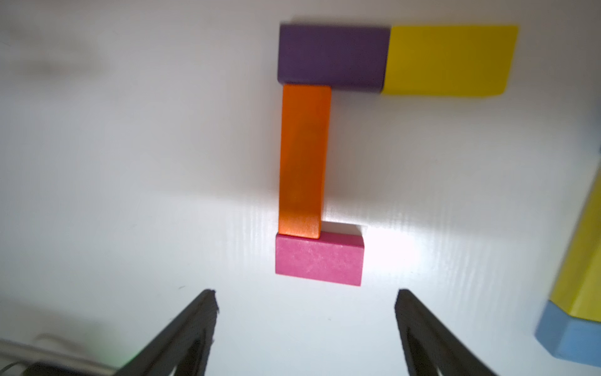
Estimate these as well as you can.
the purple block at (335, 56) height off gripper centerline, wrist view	0.095 m up.
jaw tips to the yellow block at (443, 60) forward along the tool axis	0.066 m.
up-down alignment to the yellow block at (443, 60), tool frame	0.093 m up.
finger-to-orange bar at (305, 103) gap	0.099 m.
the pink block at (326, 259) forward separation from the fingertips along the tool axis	0.043 m.
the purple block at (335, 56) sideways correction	0.017 m right.
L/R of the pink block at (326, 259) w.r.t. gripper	Right.
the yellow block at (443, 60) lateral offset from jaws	0.074 m right.
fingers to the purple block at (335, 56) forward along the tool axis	0.073 m.
